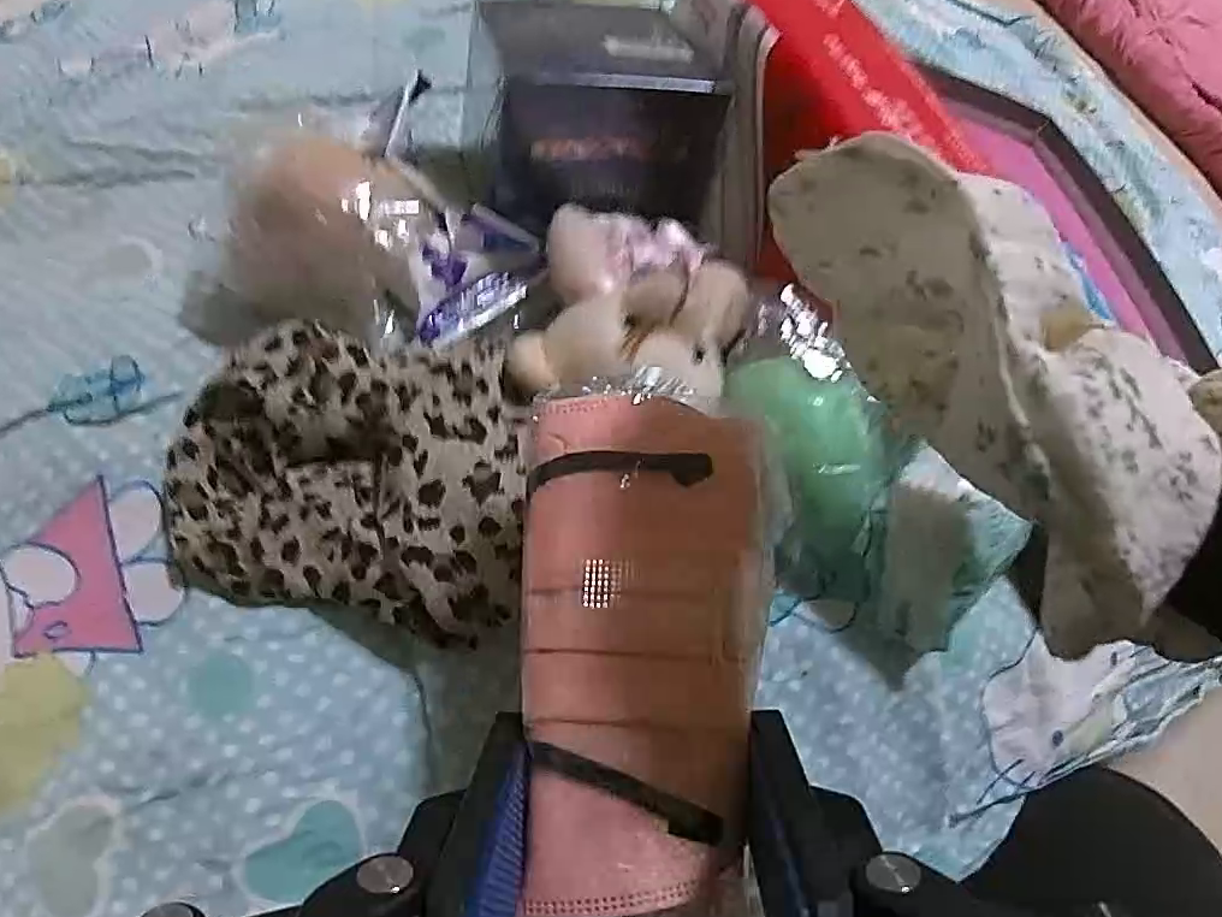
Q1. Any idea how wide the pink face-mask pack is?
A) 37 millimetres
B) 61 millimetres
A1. A

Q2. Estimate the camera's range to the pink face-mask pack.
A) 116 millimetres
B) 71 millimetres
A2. A

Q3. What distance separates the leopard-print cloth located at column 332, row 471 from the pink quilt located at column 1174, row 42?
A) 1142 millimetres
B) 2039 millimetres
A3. A

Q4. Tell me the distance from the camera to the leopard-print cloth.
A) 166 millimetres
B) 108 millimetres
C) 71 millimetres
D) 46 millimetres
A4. A

